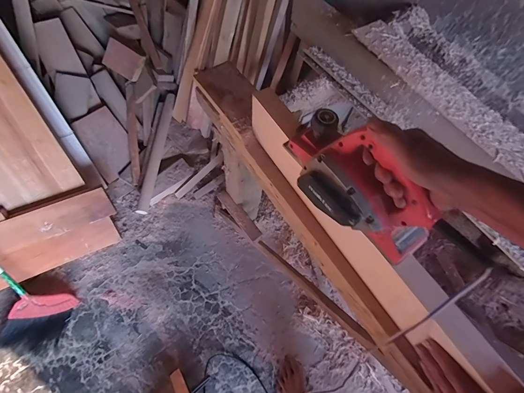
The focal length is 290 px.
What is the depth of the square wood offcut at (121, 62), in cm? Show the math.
Edges: (105, 51), (144, 64)
Actual size ≈ 19.0 cm
Size in pixels = √((144 - 105)² + (64 - 51)²) = 41 px
Distance = focal length × actual size / size in pixels = 290 × 19.0 / 41 = 134.4 cm
